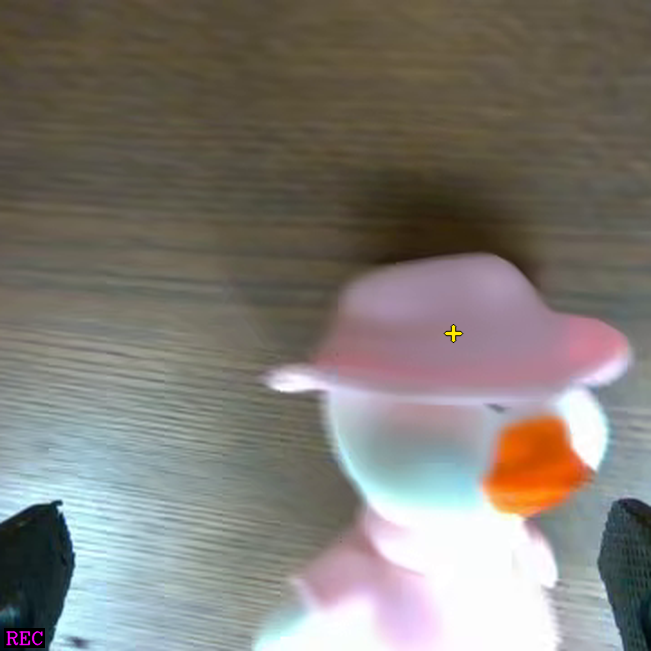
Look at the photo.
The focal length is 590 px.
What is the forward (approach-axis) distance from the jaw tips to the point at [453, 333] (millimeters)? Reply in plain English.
25 mm in the pointing direction.

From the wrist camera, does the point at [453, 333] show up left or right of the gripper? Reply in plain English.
For the point at [453, 333], it's right.

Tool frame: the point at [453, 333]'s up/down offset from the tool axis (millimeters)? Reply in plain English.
Offset is 24 mm up.

